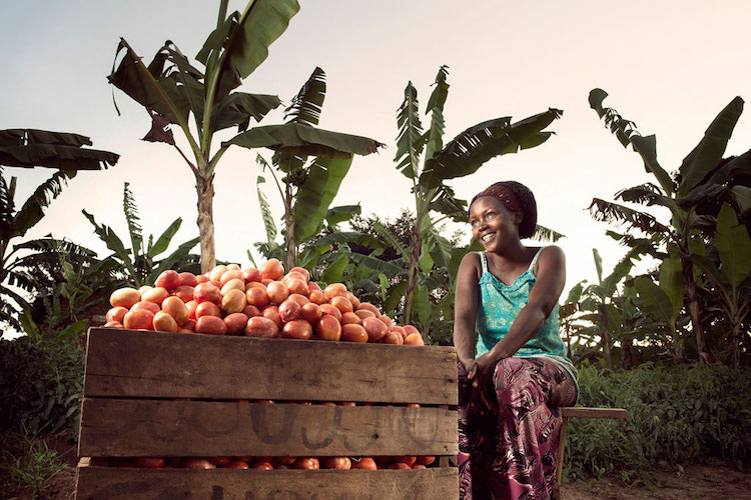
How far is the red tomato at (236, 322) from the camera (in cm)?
176.2
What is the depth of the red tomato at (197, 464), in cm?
160.3
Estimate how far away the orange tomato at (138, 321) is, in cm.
169.4
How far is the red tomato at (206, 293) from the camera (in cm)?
186.2
